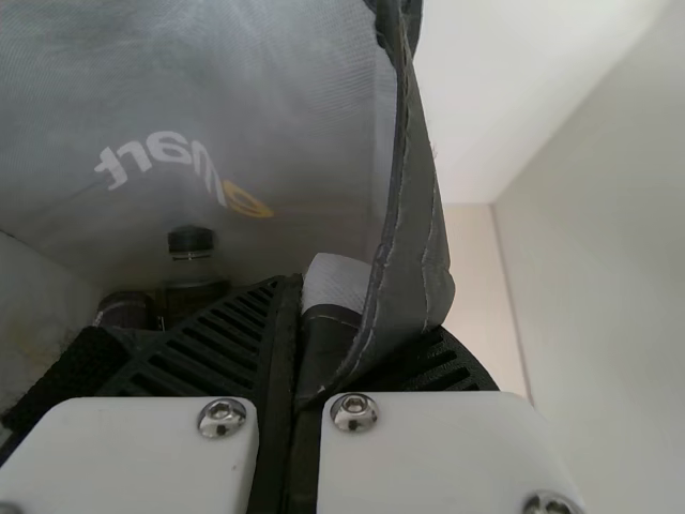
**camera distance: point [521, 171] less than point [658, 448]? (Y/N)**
N

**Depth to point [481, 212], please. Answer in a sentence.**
It's 559 mm away.

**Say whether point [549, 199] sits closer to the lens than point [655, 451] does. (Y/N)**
N

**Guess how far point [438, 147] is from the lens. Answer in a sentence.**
Its depth is about 450 mm.

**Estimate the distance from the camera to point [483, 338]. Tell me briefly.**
About 492 mm from the camera.

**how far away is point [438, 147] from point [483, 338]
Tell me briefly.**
About 227 mm, straight-line.

